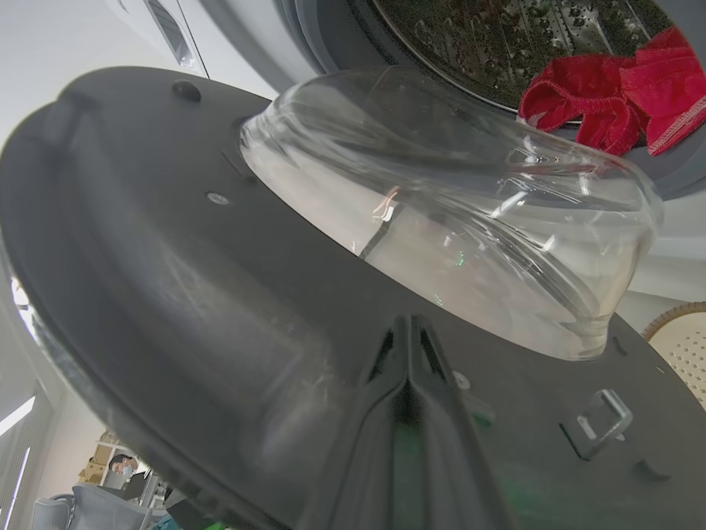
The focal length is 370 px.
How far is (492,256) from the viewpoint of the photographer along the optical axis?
6.64 inches

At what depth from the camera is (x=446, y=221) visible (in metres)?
0.17

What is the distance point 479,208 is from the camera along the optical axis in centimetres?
17.7

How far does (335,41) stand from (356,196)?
0.685 feet

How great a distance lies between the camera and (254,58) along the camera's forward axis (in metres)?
0.35

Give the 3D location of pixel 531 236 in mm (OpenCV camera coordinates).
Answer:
(89, -14, 174)

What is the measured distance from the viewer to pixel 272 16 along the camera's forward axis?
297 mm

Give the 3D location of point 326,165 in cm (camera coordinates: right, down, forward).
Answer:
(-1.2, -4.7, 17.5)

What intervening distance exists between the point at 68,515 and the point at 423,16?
1826 millimetres

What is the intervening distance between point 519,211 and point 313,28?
0.744 feet

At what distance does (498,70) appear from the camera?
395 mm

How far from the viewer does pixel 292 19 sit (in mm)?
290

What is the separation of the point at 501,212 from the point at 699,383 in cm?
42.1

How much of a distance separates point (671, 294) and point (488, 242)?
0.52 m

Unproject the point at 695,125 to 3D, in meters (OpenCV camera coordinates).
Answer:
(0.263, -0.108, 0.249)

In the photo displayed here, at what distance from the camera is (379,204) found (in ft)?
0.56

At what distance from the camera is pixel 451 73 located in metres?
0.38
